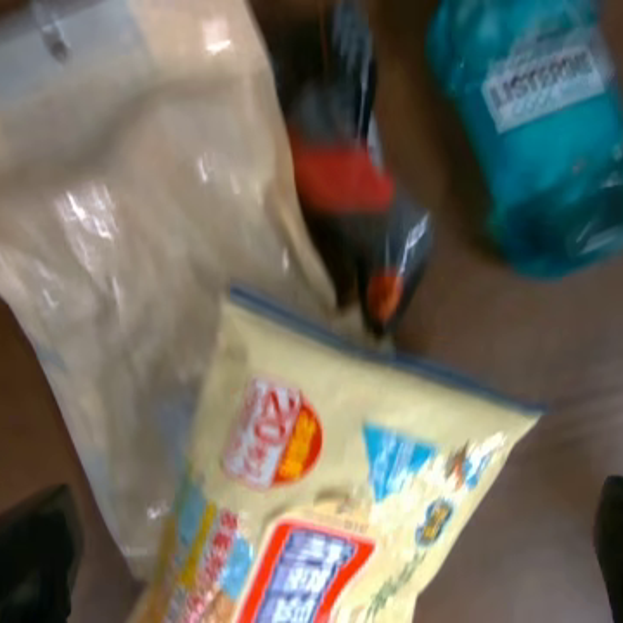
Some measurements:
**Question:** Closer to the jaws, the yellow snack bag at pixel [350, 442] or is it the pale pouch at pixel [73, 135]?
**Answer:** the yellow snack bag

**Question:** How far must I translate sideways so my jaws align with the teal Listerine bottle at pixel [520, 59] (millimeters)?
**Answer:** right 75 mm

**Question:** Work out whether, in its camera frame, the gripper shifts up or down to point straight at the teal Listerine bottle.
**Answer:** up

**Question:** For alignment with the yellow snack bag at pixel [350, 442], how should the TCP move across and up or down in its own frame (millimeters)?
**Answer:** right 4 mm and down 63 mm

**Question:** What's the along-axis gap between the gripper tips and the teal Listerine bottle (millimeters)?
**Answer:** around 185 mm

